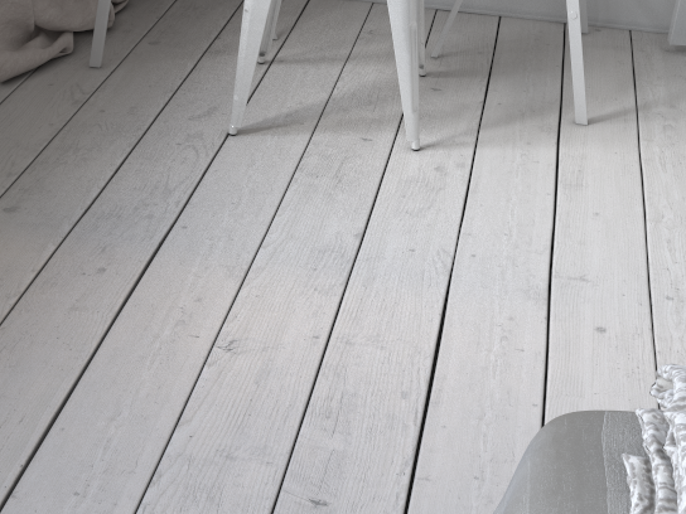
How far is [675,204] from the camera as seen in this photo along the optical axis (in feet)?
7.27

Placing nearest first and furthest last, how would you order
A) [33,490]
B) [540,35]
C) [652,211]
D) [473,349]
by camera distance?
[33,490] → [473,349] → [652,211] → [540,35]

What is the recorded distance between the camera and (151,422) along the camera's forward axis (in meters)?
1.61

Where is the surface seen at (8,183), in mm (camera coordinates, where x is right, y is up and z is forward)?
(-647, 142, 2176)

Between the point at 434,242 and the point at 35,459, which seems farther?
the point at 434,242

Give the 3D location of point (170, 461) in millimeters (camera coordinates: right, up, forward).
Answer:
(-239, -284, 1541)

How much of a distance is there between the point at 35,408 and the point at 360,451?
48 cm

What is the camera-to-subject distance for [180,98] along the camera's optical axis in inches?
99.8

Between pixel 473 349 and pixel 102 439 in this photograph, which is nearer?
pixel 102 439

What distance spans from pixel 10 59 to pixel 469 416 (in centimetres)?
145

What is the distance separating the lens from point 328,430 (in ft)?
5.28

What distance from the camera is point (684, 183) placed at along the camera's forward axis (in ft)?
7.52

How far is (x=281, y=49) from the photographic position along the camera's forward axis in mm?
2798

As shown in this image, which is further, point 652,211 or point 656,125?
point 656,125

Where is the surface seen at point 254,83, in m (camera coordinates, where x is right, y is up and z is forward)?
(-0.21, 0.40, 2.62)

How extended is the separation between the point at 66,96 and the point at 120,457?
3.95 feet

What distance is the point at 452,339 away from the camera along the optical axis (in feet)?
5.94

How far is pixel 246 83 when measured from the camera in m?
2.34

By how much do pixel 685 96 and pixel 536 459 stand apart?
79.5 inches

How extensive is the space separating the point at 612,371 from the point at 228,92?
1.20m

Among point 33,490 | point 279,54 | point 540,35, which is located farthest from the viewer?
point 540,35

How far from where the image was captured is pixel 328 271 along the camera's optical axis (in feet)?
6.44

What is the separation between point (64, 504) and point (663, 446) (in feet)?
3.04
